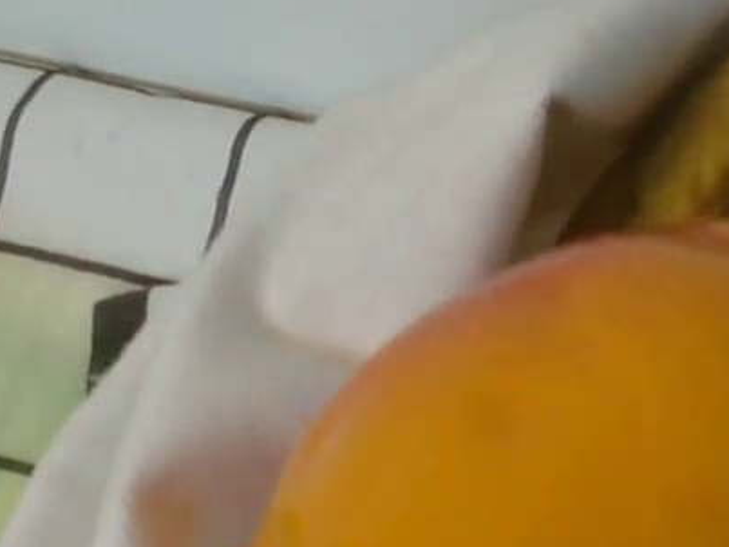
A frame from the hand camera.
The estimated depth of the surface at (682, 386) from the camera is 86mm.
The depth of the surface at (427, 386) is 93mm.
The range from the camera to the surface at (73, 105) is 337mm.
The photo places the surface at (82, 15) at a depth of 320mm.
